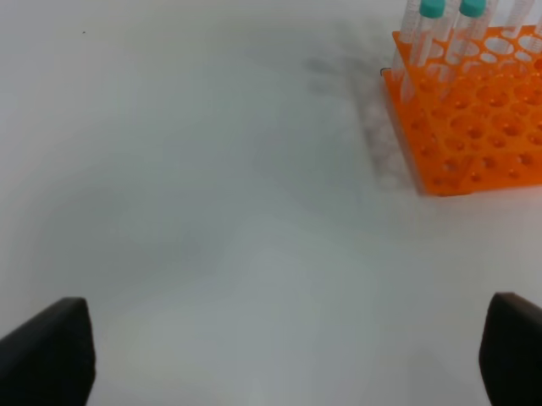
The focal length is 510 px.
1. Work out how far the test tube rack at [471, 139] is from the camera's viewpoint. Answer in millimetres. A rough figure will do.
It's 398 mm away.
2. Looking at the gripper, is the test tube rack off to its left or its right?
Pretty sure it's right.
